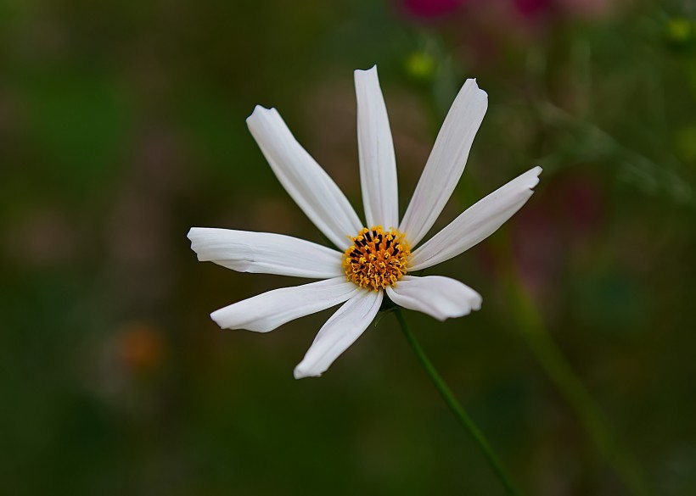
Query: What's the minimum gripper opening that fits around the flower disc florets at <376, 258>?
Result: 0.013 meters
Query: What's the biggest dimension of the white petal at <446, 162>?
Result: 0.031 meters
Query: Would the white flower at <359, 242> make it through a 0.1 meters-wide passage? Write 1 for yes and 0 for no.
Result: 1
